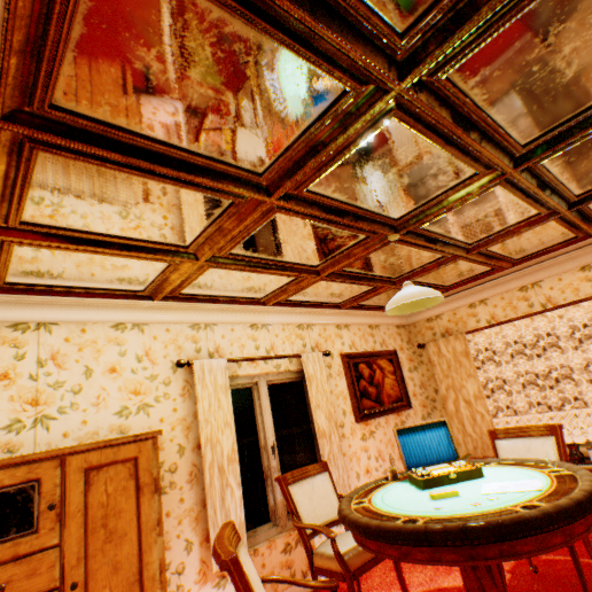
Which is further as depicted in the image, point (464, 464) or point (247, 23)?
point (464, 464)

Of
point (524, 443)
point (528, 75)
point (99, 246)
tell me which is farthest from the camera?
point (524, 443)

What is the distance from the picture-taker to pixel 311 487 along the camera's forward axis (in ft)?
12.3

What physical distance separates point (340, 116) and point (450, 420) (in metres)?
5.87

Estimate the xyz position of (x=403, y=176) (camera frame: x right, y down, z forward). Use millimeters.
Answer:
(726, -816, 2468)

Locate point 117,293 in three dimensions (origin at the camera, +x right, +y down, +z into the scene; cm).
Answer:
(-167, -3, 341)

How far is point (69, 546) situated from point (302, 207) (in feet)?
8.61

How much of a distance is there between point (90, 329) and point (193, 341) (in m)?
1.04

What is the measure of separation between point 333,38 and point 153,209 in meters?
1.46

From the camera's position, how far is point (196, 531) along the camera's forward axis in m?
3.48

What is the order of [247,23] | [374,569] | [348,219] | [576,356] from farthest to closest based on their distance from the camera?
[576,356] → [374,569] → [348,219] → [247,23]

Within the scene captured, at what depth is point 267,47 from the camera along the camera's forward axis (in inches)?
55.3

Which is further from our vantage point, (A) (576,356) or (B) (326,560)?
(A) (576,356)

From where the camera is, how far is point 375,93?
1695 mm

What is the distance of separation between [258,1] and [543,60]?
4.64ft

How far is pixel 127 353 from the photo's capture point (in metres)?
3.60

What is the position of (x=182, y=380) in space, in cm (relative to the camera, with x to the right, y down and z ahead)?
(-119, 88, 387)

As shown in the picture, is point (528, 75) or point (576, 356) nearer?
point (528, 75)

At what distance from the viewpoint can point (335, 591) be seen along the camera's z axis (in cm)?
228

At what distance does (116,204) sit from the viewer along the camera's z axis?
2.17 m

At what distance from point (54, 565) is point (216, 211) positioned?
2388 mm

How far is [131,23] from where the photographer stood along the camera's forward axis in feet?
4.02

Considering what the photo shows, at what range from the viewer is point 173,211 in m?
2.36
